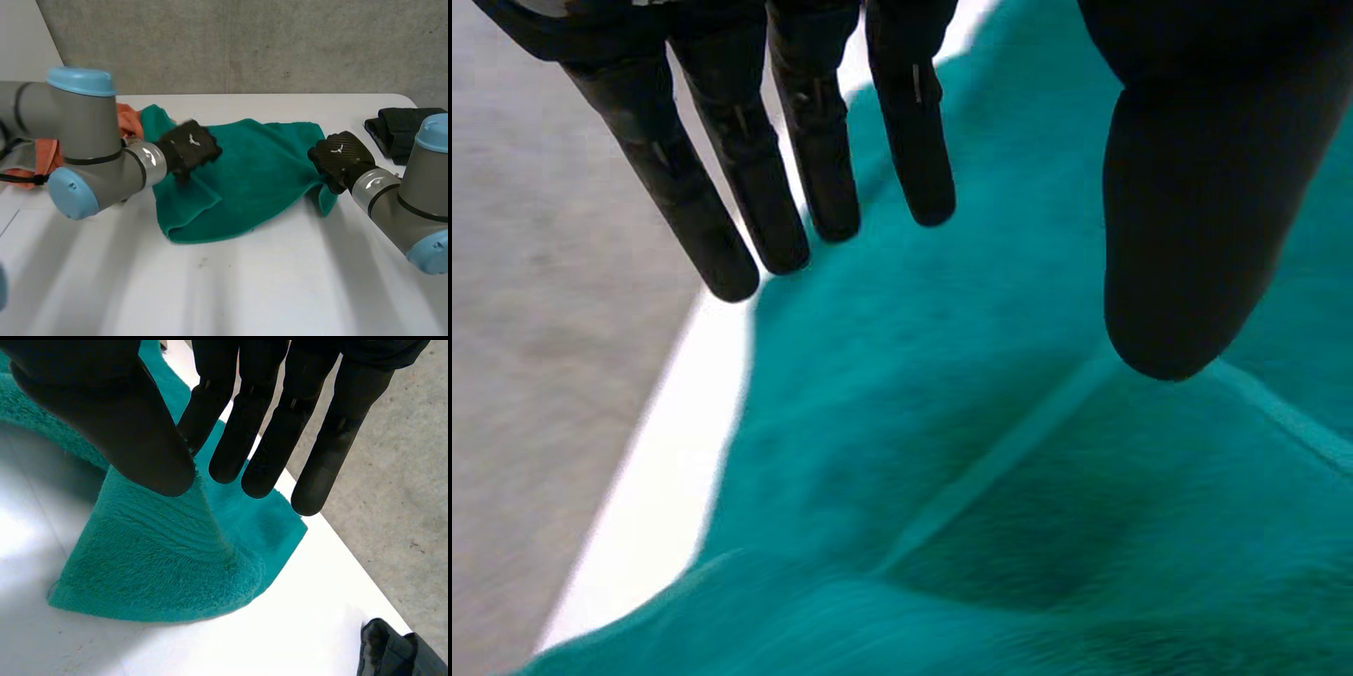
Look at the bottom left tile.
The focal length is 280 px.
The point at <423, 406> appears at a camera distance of 494 mm.
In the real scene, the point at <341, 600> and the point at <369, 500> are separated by 251 mm, point to point.
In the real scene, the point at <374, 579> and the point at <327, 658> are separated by 351 mm, point to point.
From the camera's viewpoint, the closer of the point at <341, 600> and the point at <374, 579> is the point at <341, 600>.
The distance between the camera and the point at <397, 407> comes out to 515 mm.
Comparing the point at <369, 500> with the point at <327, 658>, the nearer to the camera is the point at <327, 658>.
